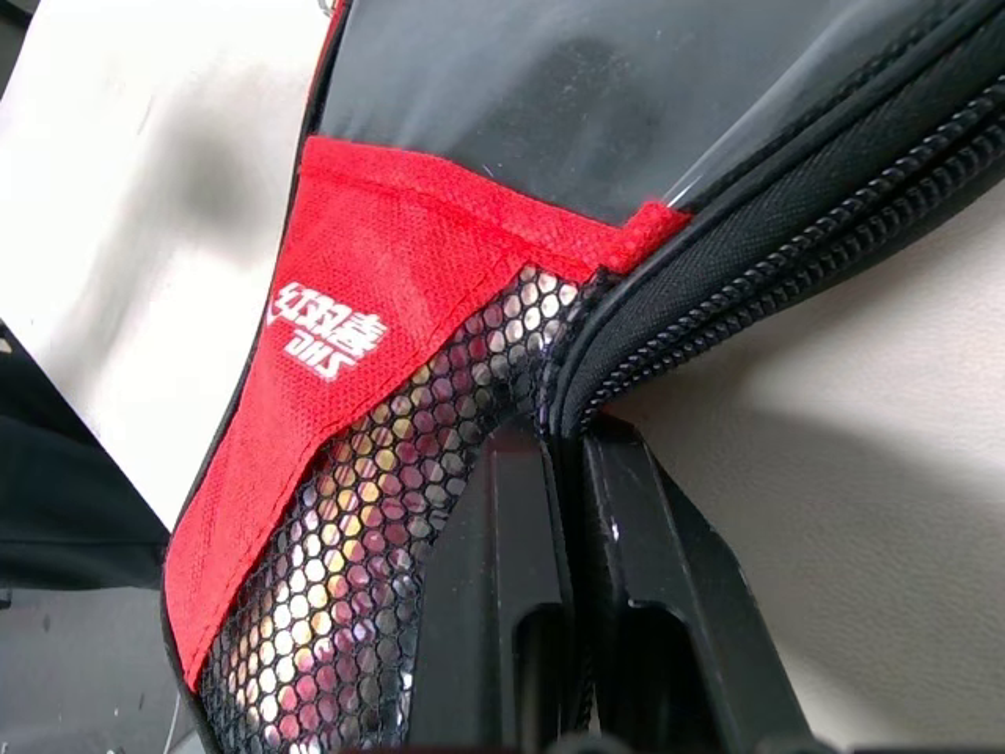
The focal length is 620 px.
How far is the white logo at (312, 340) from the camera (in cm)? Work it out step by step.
Actual size ~ 1.3 cm
Endpoints: (299, 360), (337, 304)
Size in pixels = sqrt((337 - 299)**2 + (360 - 304)**2) = 68 px
Distance from the camera = focal length * actual size / size in pixels = 620 * 1.3 / 68 = 11.9 cm
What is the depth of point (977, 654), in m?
0.080
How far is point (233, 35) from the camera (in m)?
0.247
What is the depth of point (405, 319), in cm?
10.6
